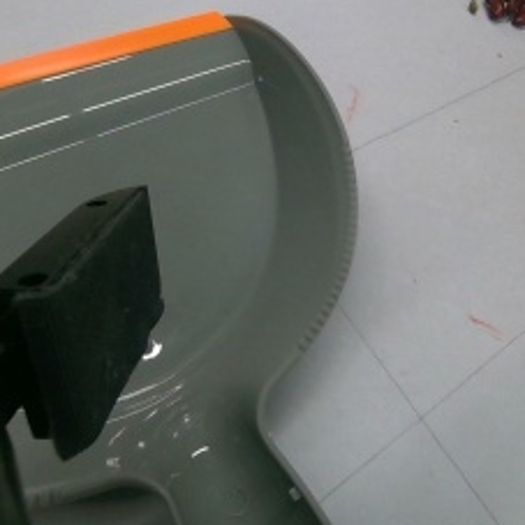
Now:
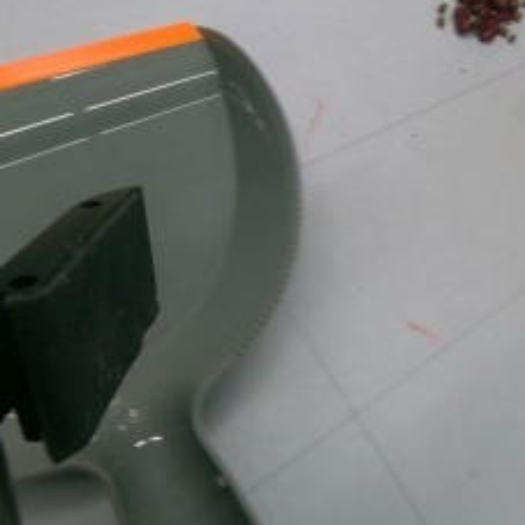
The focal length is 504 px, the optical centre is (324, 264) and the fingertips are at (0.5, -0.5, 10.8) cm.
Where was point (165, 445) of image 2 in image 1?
[225, 453]
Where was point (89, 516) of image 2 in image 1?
out of view
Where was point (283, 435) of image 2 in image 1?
[349, 441]
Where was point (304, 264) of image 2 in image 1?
[357, 257]
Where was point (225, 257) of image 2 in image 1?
[271, 253]
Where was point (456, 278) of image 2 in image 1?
[515, 268]
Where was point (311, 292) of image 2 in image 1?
[364, 287]
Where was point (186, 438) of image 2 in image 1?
[250, 445]
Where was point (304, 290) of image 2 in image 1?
[357, 284]
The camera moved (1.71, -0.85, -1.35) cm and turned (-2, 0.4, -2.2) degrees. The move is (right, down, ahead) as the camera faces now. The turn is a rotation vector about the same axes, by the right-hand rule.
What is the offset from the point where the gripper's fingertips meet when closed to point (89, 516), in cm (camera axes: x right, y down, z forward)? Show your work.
Match in image 1: out of view, so can't triangulate
Estimated depth ≈ 14.5 cm
Right of the camera ≈ -6.8 cm
Down from the camera ≈ 7.4 cm
Offset = (right, down, depth) − fingertips = (-6.8, 7.4, 14.5) − (0.5, -0.5, 10.8) = (-7.3, 7.9, 3.7) cm
Between the fingers? no
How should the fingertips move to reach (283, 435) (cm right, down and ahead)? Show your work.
Match in image 1: (349, 441)
Lens distortion: small
Corrected for the turn = (349, 441) rotated by (2, -0.4, 2.2) degrees = (339, 422)
Parallax in x = 339 − 283 = 56 px
Pixels from centre = 339 − 324 = 15 px
Depth = (focal length × move right − pixels from centre × move ahead) / parallax = (504 × 1.71 − 15 × (-1.35)) / 56 = (861.84 − (-20.25)) / 56 = 882.09 / 56 = 15.8 cm
Right of the camera = (x − centre x) × depth / focal length = (283 − 324) × 15.8 / 504 = -1.3 cm
Down from the camera = (y − centre y) × depth / focal length = (435 − 264) × 15.8 / 504 = 5.4 cm
Offset = (right, down, depth) − fingertips = (-1.3, 5.4, 15.8) − (0.5, -0.5, 10.8) = (-1.8, 5.9, 5.0) cm
Between the fingers? no
